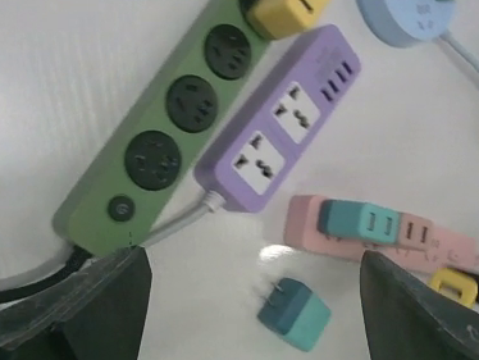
Query: If y coordinates were measured upward from the bottom edge of the photo, which of the green power strip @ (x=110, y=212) or the yellow plug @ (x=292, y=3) would have the larger y?
Result: the yellow plug
Query: Keeping the yellow plug visible while masking the green power strip, from which side of the image should a card slide in: left or right?
Result: left
Query: If the photo were flipped vertically, which side would the green power strip be on, right or left?
Result: left
Query: Using screen coordinates where y increases downward, is the dy needed to move a cursor from the yellow plug to the round socket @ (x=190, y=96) positive or negative?
Result: positive
Query: In a left-right mirrored copy of the photo, which side of the yellow plug is the round socket on, right or left?
Result: right
Query: Which of right or left would make the claim 'the round socket isn't on the gripper's ___' the truth, judging by the camera view?
Result: right
